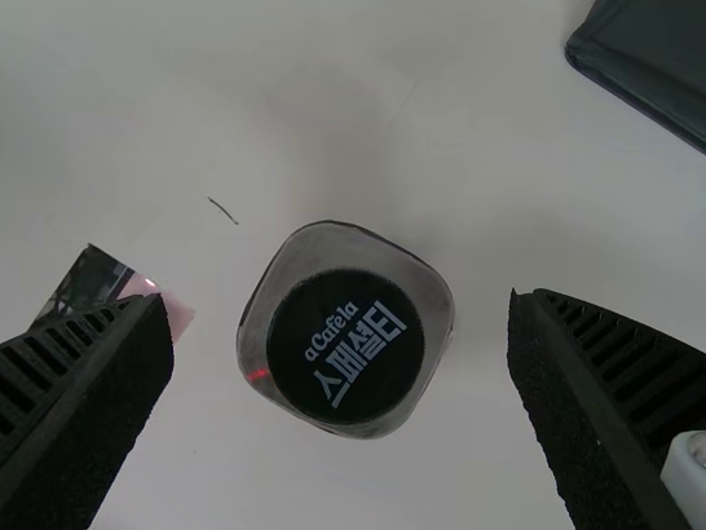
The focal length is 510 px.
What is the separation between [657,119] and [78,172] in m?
0.335

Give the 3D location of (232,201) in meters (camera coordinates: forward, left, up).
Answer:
(0.289, 0.067, 0.036)

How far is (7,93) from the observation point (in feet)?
0.954

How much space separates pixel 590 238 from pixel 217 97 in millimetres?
229

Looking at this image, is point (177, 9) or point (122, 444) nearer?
point (122, 444)

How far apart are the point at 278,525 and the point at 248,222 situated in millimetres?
170

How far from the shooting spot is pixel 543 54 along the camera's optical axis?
295 mm

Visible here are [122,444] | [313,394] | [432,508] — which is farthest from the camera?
[432,508]

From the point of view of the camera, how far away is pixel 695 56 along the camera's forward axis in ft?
0.794

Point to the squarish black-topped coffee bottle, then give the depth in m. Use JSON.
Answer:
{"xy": [344, 344], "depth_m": 0.124}

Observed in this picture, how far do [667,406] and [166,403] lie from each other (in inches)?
10.45

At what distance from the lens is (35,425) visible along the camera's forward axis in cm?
7.4

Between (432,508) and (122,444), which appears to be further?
(432,508)

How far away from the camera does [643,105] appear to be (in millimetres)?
287

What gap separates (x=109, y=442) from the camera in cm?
9.0

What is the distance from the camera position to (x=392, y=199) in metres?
0.290

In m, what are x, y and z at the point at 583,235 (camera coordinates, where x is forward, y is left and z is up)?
(0.290, -0.135, 0.017)

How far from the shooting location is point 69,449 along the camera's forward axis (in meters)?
0.076
